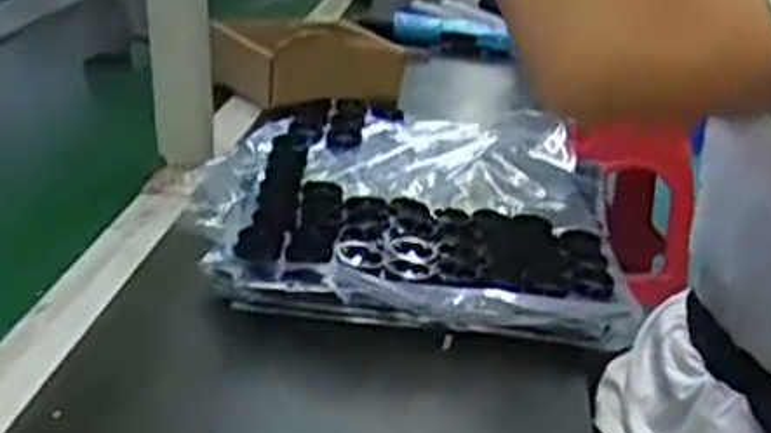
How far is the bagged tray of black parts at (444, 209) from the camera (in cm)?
80.5
